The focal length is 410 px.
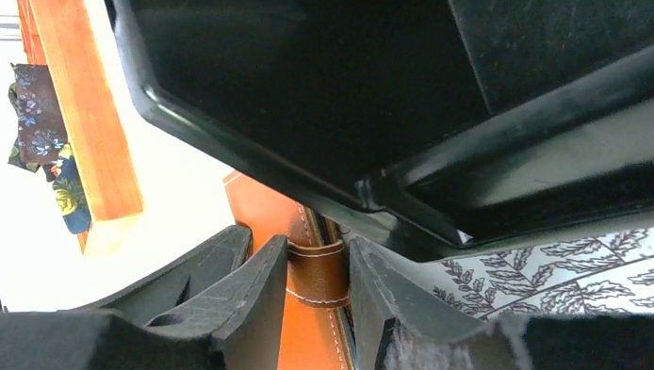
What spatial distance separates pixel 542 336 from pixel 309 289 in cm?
11.4

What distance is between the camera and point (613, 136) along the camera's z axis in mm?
47

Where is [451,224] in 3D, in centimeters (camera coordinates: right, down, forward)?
(2.2, 0.7, 7.2)

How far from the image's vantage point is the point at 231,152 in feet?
0.21

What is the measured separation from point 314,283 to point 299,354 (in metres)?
0.04

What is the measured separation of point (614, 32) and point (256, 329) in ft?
0.29

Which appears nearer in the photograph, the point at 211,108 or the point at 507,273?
the point at 211,108

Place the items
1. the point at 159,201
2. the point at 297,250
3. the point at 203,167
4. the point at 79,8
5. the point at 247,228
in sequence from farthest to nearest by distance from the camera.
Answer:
the point at 79,8 > the point at 159,201 > the point at 203,167 > the point at 247,228 > the point at 297,250

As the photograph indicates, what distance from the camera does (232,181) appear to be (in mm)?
196

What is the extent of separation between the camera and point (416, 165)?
6.5 centimetres

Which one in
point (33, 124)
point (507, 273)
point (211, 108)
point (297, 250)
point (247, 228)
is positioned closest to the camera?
point (211, 108)

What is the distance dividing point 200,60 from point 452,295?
0.318ft

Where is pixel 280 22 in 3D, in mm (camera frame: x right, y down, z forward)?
(-8, -28, 71)

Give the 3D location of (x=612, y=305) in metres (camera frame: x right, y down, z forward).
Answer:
(0.062, 0.026, 0.088)

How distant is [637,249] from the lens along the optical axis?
82mm

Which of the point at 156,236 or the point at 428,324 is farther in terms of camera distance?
the point at 156,236

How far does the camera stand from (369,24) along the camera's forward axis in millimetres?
83

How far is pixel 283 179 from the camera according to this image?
6.7 cm

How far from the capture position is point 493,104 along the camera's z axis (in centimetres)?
9.7

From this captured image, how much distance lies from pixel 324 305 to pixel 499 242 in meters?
0.08

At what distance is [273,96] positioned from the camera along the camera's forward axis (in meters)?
0.07

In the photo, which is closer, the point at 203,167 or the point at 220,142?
the point at 220,142
